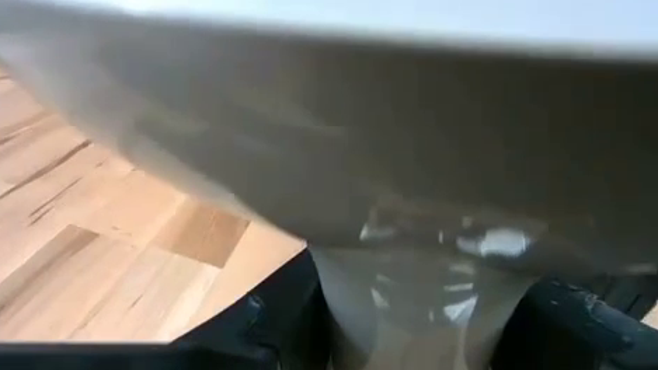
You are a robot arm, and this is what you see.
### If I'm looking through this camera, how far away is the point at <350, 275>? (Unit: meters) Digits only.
0.066

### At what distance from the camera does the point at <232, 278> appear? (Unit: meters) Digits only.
0.264

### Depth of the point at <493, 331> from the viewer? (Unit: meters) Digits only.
0.071

